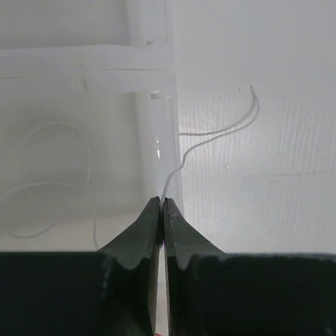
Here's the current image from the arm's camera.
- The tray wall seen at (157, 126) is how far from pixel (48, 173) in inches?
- Around 3.6 in, point to point.
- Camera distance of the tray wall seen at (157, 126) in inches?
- 8.4 in from the camera.
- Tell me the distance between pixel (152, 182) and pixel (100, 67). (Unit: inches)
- Roughly 3.7 in.
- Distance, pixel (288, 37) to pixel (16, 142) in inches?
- Around 8.7 in, point to point.
